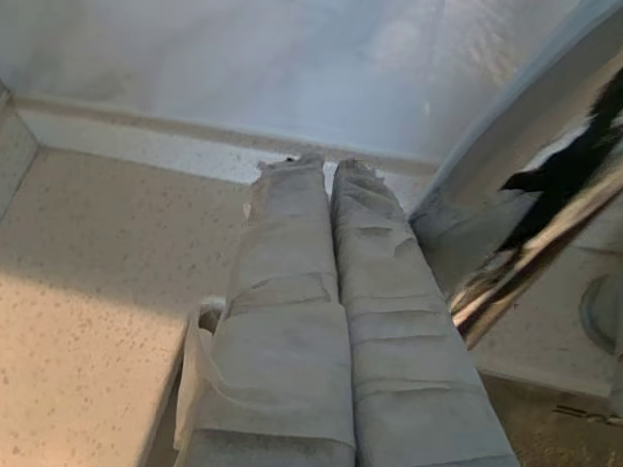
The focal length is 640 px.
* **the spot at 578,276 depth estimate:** 16 in
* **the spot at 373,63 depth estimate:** 13 in
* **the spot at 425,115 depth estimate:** 14 in
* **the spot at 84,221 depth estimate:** 17 in
